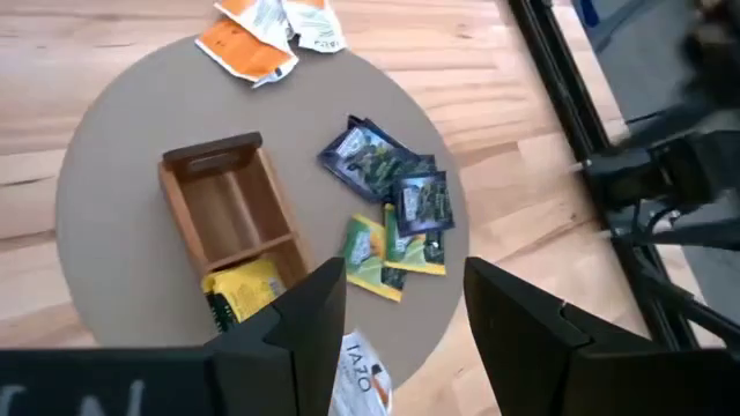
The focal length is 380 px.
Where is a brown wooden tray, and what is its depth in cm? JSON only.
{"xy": [228, 216], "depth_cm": 31.2}
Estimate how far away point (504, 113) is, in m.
0.52
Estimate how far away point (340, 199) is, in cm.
37.1
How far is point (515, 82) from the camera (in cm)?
55.4
